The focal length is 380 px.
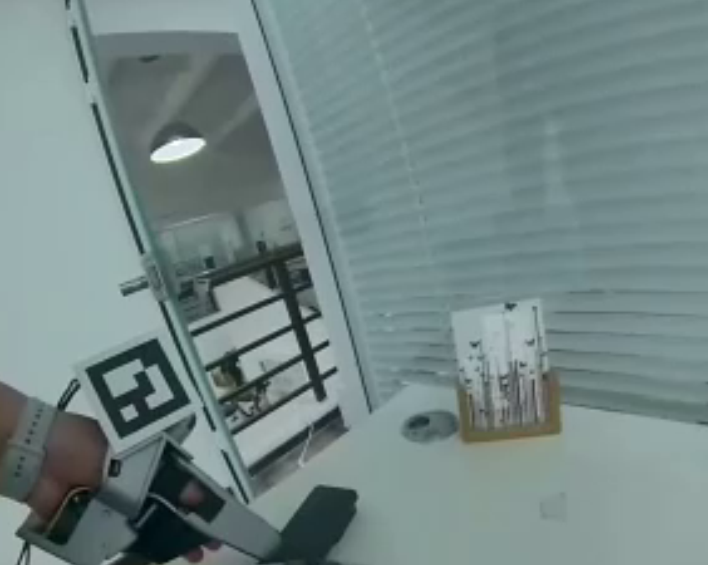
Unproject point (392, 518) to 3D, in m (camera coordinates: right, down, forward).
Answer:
(0.038, 0.199, 0.284)

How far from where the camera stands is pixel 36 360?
0.954 meters

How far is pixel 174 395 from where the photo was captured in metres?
0.217

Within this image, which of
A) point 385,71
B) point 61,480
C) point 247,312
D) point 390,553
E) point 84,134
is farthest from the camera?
point 247,312

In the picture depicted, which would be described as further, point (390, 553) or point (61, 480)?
point (390, 553)

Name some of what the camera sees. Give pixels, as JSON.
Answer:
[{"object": "pale band", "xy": [26, 448]}]

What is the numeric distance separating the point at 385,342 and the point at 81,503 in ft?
1.500

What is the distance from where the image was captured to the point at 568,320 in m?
0.394

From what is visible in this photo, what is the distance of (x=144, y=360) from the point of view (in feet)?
0.712

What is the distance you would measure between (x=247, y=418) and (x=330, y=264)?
5.899ft

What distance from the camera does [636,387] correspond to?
13.99 inches

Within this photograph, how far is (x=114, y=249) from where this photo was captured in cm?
118.6

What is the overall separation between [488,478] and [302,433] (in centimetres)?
209.3

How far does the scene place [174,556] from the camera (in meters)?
0.208

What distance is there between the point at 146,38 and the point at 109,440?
78.37 inches

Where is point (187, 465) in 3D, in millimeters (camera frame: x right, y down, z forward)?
(-110, 118, 215)

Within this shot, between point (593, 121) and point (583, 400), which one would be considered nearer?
point (593, 121)

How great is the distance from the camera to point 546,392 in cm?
35.6
